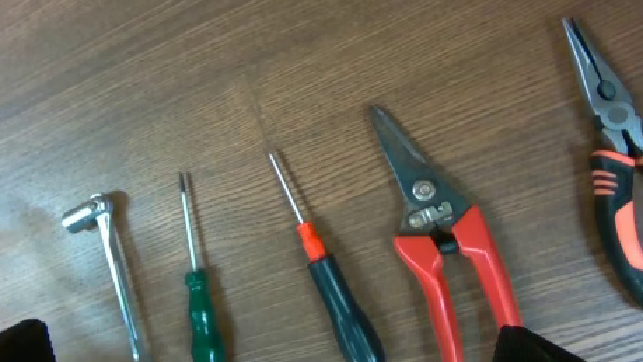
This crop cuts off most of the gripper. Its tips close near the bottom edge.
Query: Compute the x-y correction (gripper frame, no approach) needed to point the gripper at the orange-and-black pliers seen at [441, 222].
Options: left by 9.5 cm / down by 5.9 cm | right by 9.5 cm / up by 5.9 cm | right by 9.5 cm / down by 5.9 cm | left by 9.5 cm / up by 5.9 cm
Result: right by 9.5 cm / down by 5.9 cm
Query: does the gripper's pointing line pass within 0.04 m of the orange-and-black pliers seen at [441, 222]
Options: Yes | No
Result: No
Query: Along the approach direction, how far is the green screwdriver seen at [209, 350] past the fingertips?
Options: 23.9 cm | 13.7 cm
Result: 13.7 cm
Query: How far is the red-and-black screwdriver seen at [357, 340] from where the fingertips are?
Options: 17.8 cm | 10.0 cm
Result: 17.8 cm
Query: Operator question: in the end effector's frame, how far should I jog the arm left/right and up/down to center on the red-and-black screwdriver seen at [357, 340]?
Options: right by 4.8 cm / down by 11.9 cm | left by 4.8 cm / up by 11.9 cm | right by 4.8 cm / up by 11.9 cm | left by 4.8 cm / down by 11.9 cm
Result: right by 4.8 cm / down by 11.9 cm
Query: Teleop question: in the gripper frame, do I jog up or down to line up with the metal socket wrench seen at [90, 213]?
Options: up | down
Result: down
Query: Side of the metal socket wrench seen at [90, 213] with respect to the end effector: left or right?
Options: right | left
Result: left
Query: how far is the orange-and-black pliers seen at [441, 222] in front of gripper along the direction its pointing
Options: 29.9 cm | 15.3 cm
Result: 15.3 cm
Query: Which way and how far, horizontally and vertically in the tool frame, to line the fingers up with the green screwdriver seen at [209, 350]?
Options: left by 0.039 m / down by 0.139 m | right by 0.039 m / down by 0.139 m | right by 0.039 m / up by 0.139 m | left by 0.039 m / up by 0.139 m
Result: left by 0.039 m / down by 0.139 m
